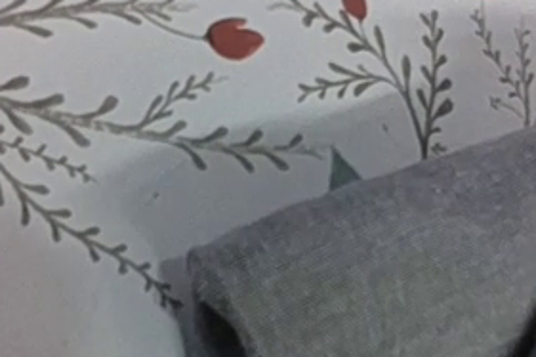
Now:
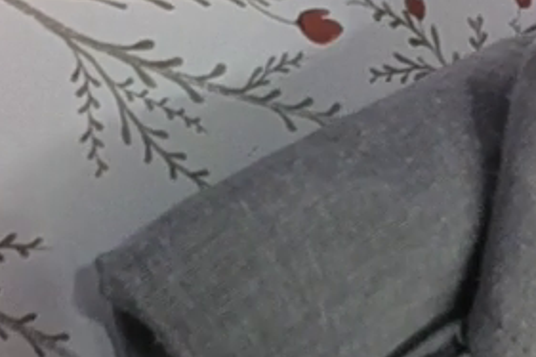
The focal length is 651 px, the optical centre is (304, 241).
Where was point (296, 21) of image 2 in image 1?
[205, 36]
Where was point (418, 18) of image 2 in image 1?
[359, 18]
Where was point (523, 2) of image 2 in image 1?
out of view
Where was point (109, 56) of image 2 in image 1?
out of view
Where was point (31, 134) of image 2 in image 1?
out of view
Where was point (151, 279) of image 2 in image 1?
moved
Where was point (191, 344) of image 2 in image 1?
moved
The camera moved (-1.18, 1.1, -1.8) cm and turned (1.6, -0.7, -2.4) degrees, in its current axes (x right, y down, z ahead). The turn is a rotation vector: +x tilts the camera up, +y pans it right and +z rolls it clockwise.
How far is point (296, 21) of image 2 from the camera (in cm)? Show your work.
Match in image 1: (205, 36)
Lens distortion: too large to triangulate
Depth ≈ 11.8 cm
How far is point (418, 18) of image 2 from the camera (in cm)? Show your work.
Match in image 1: (359, 18)
Lens distortion: too large to triangulate
Depth ≈ 13.5 cm
